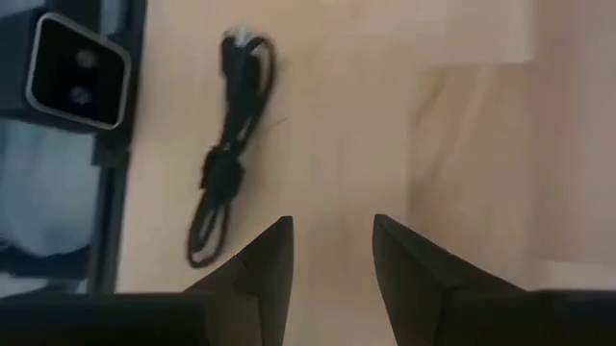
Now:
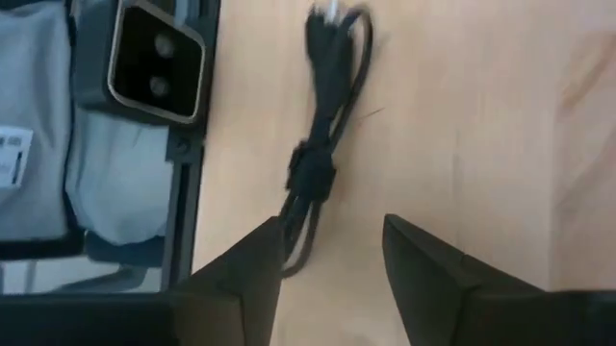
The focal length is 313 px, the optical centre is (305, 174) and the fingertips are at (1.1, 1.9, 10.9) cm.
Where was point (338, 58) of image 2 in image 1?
[242, 75]
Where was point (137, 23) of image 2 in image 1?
[56, 37]
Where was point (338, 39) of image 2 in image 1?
[242, 59]
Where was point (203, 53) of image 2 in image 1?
[128, 67]
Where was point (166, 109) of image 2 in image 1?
[90, 117]
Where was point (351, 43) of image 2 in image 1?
[258, 63]
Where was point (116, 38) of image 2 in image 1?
[36, 50]
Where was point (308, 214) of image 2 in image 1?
[221, 211]
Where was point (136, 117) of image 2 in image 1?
[58, 124]
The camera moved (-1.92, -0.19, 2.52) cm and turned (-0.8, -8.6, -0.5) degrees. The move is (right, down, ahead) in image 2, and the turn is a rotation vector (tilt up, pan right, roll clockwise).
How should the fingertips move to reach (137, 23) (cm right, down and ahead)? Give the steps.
Match in image 1: (56, 37)
Lens distortion: small
Corrected for the turn = (56, 37) rotated by (0.8, 8.6, 0.5) degrees = (125, 44)
Parallax in y = 44 − 23 = 21 px
Pixels from centre = 44 − 174 = -130 px
Depth = (focal length × move down − pixels from centre × move ahead) / parallax = (313 × (-0.19) − (-130) × 2.52) / 21 = (-59.47 − (-327.6)) / 21 = 268.13 / 21 = 12.8 cm
Right of the camera ≈ -7.0 cm
Down from the camera ≈ -6.3 cm
Offset = (right, down, depth) − fingertips = (-7.0, -6.3, 12.8) − (1.1, 1.9, 10.9) = (-8.1, -8.2, 1.9) cm
Between the fingers? no
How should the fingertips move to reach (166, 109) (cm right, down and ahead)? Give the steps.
Match in image 1: (90, 117)
Lens distortion: small, but the point shifts too little to triangulate reliably
Estimated depth ≈ 14.2 cm
Right of the camera = (x − centre x) × depth / focal length = (166 − 305) × 14.2 / 313 = -6.3 cm
Down from the camera = (y − centre y) × depth / focal length = (109 − 174) × 14.2 / 313 = -2.9 cm
Offset = (right, down, depth) − fingertips = (-6.3, -2.9, 14.2) − (1.1, 1.9, 10.9) = (-7.4, -4.8, 3.3) cm
Between the fingers? no
